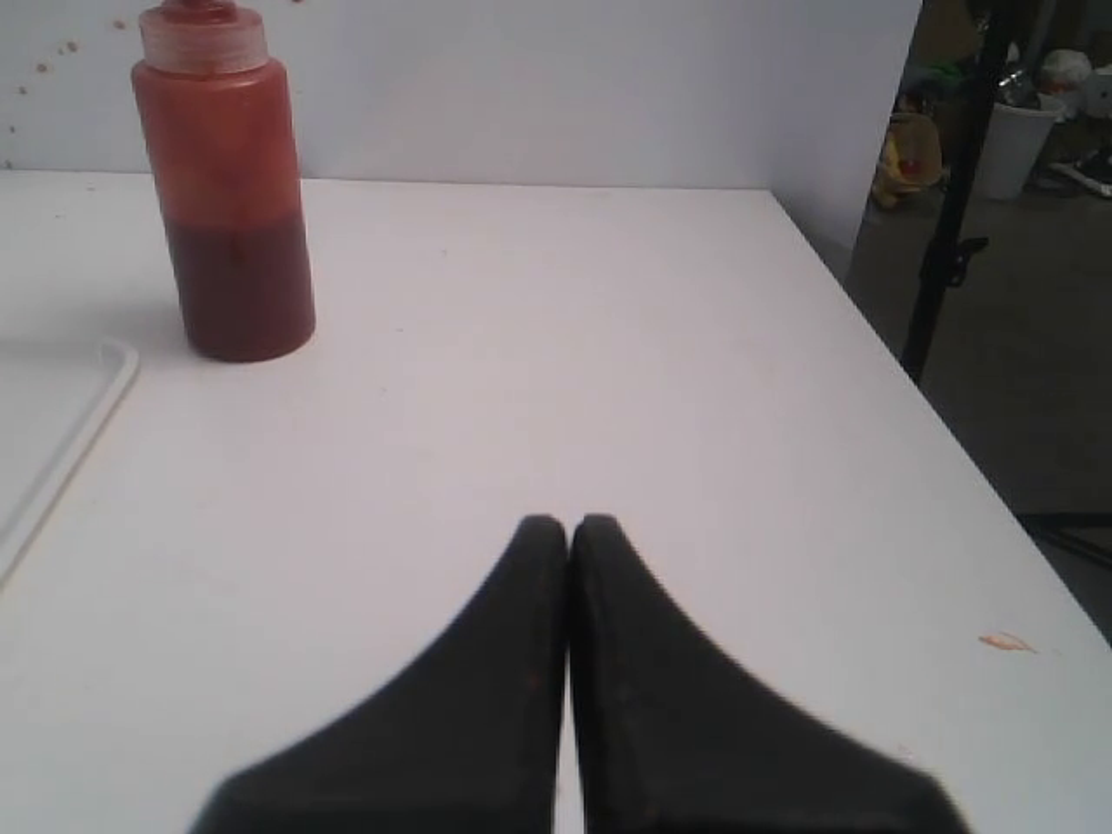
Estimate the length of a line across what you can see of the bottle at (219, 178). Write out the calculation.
Actual span ≈ 6.9 cm
Edges: (156, 191), (296, 164)
Apparent span = √((296 − 156)² + (191 − 164)²) = 143 px
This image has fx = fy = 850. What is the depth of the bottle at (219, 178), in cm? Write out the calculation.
Distance from the camera = focal length × actual span / apparent span = 850 × 6.9 / 143 = 41.0 cm
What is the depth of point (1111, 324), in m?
2.246
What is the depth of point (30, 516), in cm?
36.4
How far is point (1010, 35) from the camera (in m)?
0.764
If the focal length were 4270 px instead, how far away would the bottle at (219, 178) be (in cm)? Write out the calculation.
Distance from the camera = focal length × actual span / apparent span = 4270 × 6.9 / 143 = 206.0 cm
